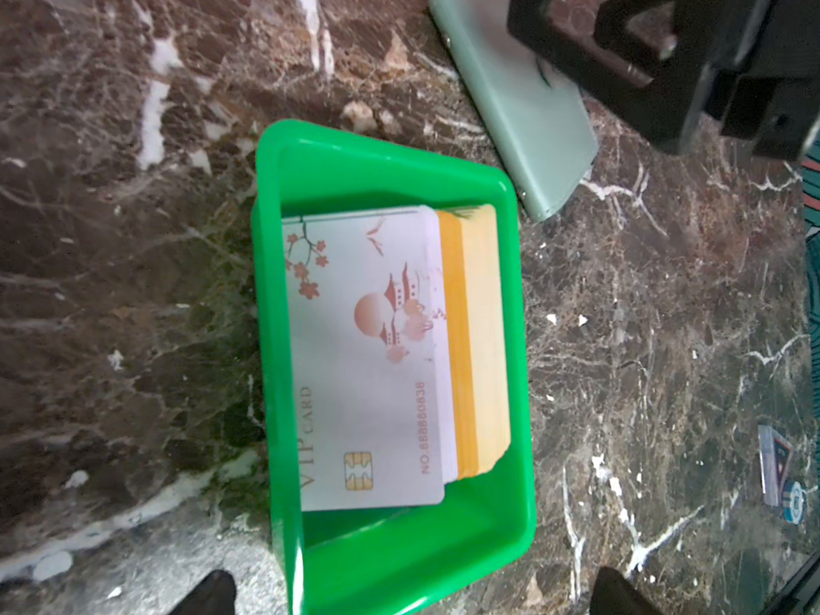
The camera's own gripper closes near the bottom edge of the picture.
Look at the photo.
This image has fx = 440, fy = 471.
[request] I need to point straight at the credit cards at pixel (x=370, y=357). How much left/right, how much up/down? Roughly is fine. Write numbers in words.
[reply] One centimetre to the left, two centimetres up.
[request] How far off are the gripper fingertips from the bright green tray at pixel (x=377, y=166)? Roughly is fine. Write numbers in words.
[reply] Eleven centimetres.
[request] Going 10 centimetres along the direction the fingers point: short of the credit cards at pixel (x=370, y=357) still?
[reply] No.
